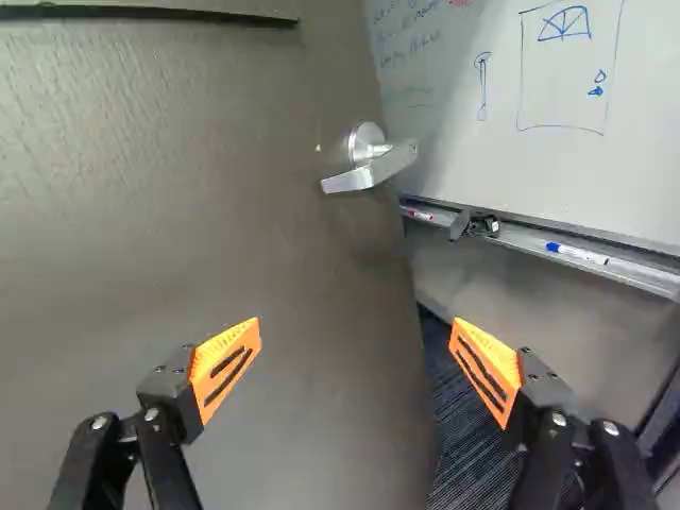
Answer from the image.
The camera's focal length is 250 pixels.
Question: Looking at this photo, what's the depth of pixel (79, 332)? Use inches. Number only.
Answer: 6.3

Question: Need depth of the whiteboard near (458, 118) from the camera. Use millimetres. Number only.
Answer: 733

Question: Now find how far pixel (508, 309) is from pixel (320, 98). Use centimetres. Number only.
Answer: 109.3

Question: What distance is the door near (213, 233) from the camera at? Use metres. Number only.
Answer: 0.216

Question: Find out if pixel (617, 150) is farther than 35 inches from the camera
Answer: nope

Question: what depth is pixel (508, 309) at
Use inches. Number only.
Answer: 41.3

